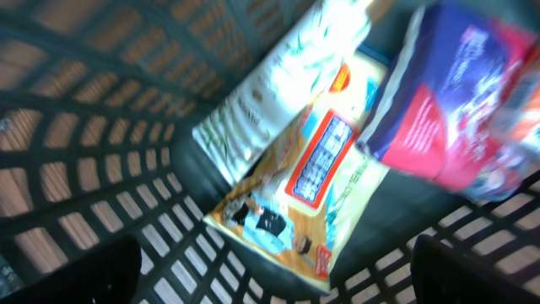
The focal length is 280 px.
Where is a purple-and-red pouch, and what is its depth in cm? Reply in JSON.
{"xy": [426, 136], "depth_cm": 20.9}
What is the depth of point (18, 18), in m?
0.100
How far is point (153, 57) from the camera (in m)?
0.167
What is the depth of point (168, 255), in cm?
21.0
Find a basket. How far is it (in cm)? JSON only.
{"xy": [121, 67], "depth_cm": 15.5}
